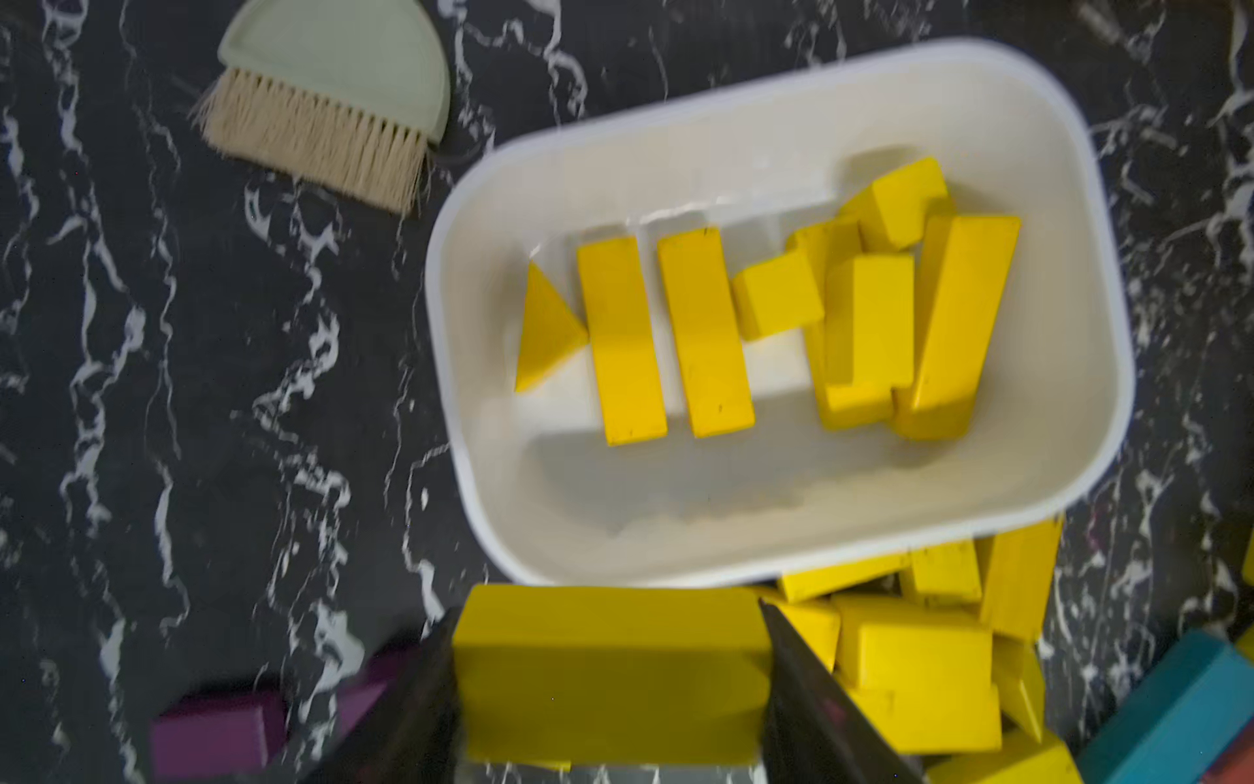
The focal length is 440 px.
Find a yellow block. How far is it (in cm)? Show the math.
Pixel: (612, 694)
Opposite edges: (455, 676), (770, 680)
Span in pixels = √((770 - 455)² + (680 - 676)²) = 315 px
Physical span ≈ 5.6 cm
Distance = focal length · physical span / span in pixels = 440 · 5.6 / 315 = 7.8 cm
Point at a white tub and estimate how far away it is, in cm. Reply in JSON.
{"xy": [746, 507], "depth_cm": 20.8}
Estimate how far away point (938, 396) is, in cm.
19.1
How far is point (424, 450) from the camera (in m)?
0.230
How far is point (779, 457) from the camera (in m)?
0.216
